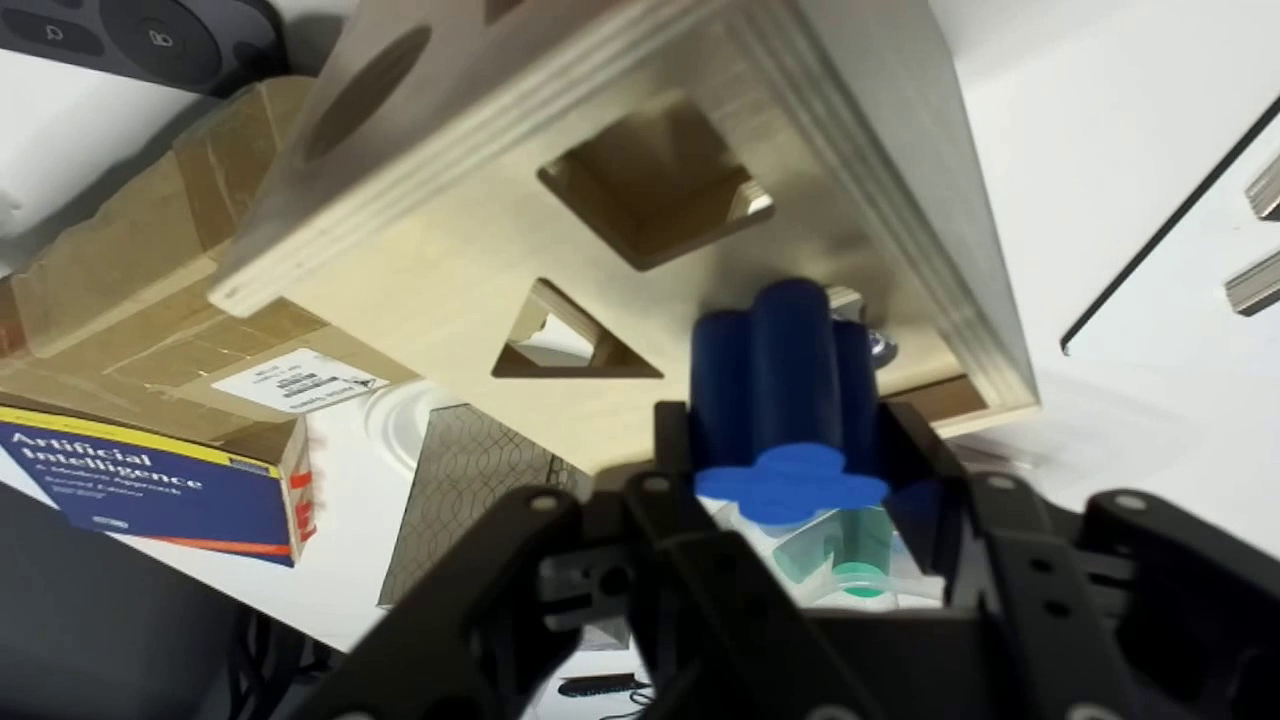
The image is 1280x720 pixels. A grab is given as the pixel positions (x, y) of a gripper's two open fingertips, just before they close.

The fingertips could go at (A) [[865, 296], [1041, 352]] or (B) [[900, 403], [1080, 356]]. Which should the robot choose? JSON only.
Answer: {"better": "B", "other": "finger_hits_object"}

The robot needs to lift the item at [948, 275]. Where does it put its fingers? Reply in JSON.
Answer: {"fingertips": [[851, 359], [1085, 285]]}

